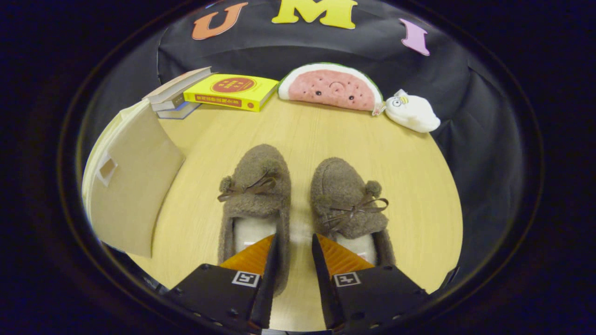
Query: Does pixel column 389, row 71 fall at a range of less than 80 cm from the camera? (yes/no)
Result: Yes.
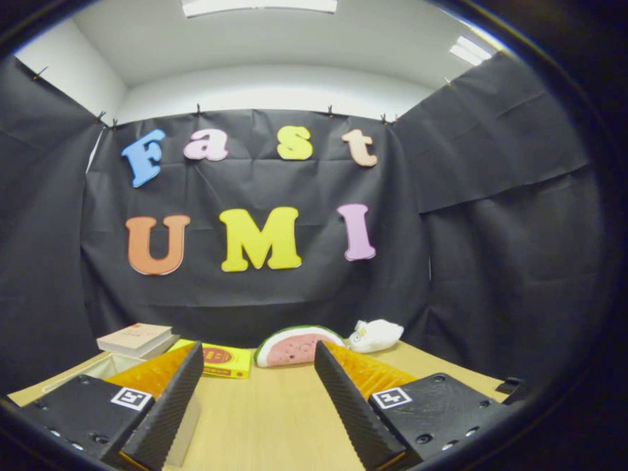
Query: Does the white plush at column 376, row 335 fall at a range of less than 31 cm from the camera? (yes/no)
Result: No.
